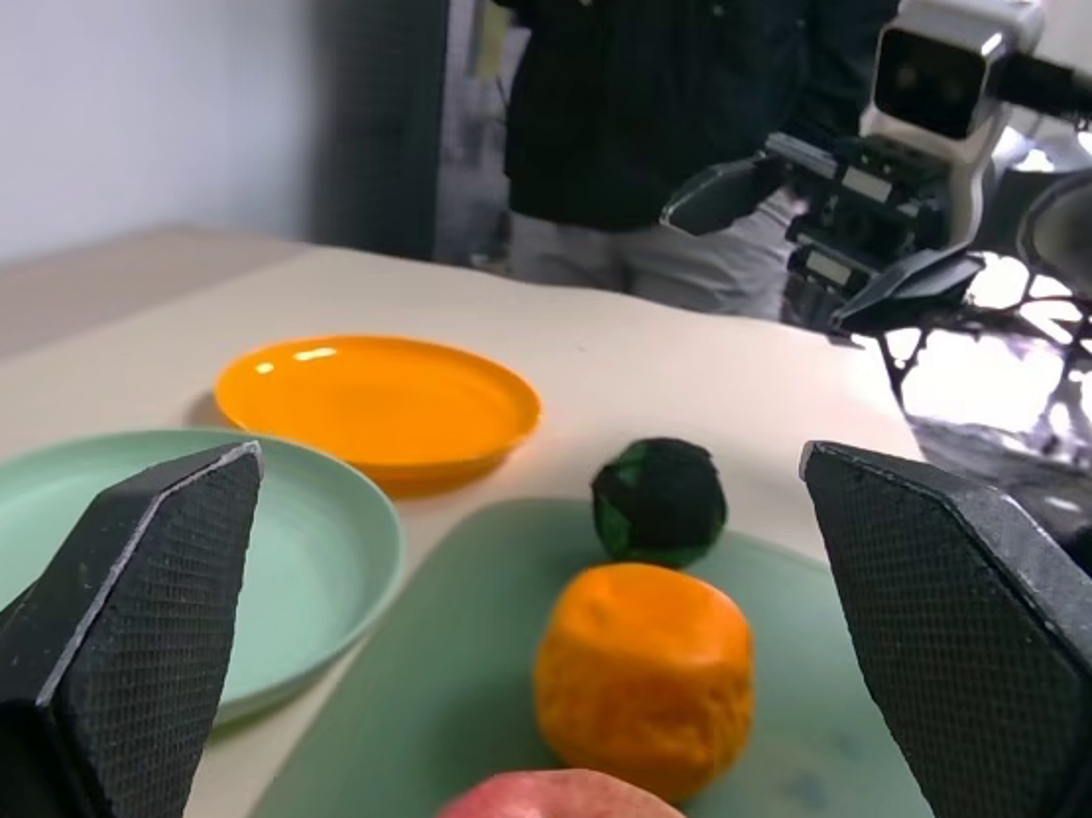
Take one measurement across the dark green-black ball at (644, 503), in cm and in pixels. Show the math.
Physical span ≈ 5.5 cm
Endpoints: (593, 503), (725, 503)
Apparent span = 725 - 593 = 132 px
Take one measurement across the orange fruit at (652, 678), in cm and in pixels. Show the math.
Physical span ≈ 6.6 cm
Endpoints: (544, 639), (753, 716)
Apparent span = √((753 - 544)² + (716 - 639)²) = 223 px
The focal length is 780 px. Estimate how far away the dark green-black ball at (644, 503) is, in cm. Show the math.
Depth = focal length · physical span / apparent span = 780 · 5.5 / 132 = 32.5 cm
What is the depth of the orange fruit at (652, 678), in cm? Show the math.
Depth = focal length · physical span / apparent span = 780 · 6.6 / 223 = 23.1 cm
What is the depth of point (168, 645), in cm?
7.3
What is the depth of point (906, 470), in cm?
8.3
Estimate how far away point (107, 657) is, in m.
0.062
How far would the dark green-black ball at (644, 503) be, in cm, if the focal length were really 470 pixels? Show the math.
Depth = focal length · physical span / apparent span = 470 · 5.5 / 132 = 19.6 cm
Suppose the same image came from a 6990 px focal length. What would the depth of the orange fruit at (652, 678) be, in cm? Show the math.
Depth = focal length · physical span / apparent span = 6990 · 6.6 / 223 = 206.9 cm
